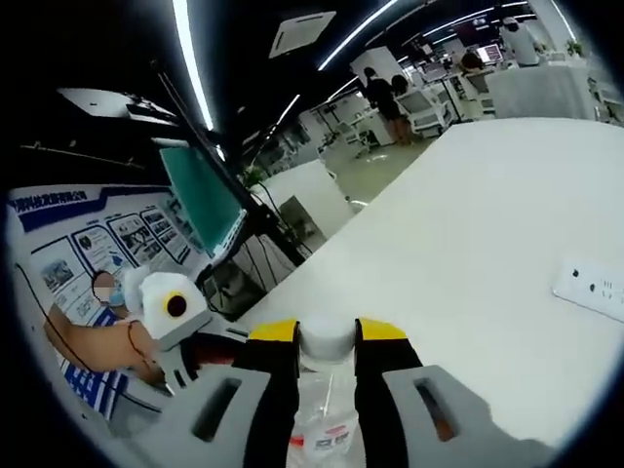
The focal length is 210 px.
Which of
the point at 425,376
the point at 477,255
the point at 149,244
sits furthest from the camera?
the point at 149,244

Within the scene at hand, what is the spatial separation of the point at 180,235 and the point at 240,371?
4.10 metres

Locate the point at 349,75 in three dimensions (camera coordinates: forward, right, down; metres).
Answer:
(4.030, 0.648, -3.748)

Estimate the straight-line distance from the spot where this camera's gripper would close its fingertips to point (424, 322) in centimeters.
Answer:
13.8

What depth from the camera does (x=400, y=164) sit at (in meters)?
2.63

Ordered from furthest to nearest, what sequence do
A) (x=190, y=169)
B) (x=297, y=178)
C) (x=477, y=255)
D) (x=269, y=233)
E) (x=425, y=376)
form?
(x=297, y=178) > (x=269, y=233) > (x=190, y=169) > (x=477, y=255) > (x=425, y=376)

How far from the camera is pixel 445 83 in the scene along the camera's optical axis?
2220 millimetres

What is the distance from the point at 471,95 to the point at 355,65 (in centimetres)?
274.8

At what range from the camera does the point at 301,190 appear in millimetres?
1805

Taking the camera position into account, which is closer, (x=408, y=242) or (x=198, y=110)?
(x=408, y=242)

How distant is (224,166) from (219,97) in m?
3.75

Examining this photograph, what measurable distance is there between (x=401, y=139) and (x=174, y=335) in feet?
11.45

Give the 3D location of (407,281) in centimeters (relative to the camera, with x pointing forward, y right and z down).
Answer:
(26.3, 11.7, 7.5)

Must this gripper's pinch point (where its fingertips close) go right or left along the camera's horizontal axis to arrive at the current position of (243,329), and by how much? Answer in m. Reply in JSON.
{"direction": "left", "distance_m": 0.097}

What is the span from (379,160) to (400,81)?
1558mm

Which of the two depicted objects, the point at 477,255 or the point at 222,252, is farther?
the point at 222,252

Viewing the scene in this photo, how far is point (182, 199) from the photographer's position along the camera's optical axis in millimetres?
322

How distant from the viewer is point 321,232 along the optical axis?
1956mm

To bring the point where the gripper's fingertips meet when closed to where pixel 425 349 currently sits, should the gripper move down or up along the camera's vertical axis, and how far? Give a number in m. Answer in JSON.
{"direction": "down", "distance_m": 0.075}

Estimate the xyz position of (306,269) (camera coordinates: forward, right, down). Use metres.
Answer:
(0.447, -0.037, 0.093)

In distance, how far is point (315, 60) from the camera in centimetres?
342.2

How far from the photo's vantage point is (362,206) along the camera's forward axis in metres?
2.28

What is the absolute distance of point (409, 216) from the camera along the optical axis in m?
0.38

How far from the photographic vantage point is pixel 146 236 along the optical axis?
7.131 ft

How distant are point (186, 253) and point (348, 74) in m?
5.28

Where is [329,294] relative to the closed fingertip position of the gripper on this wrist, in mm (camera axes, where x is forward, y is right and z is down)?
(210, -1, 60)
